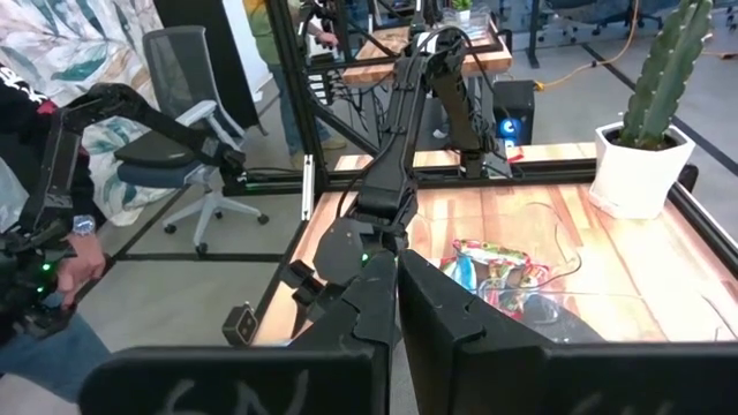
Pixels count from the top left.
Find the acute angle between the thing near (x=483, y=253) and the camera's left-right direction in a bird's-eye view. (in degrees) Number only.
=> 9
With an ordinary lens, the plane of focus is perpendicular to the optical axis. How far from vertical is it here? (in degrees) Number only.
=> 35
